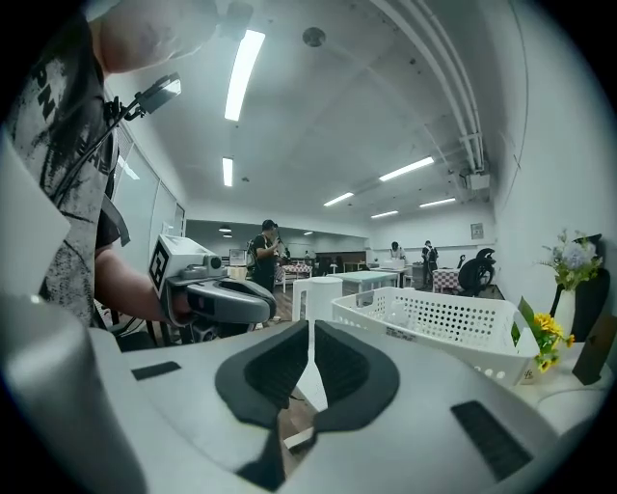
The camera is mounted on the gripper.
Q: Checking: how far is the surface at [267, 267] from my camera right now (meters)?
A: Around 2.212 meters.
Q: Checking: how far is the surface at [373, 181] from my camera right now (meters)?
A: Around 4.360 meters.
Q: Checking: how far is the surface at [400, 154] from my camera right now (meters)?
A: Around 2.927 meters.
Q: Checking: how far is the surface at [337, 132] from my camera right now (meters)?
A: Around 2.557 meters.
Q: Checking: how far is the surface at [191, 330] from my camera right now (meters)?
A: Around 0.148 meters.
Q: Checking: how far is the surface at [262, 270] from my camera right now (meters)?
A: Around 2.169 meters.
